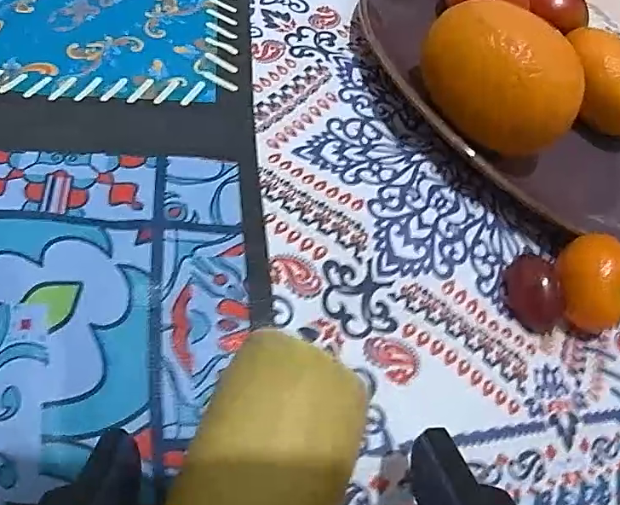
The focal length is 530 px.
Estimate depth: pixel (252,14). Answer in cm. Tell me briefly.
22.0 cm or so.
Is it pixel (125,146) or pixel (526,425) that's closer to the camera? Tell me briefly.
Should be pixel (526,425).
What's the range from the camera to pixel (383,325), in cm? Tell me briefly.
Close to 15.5 cm.
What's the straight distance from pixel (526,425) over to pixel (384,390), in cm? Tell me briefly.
Roughly 4.8 cm in a straight line.
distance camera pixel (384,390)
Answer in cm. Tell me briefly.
Maybe 14.2 cm.
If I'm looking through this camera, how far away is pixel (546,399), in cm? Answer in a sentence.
Its depth is about 15.2 cm.
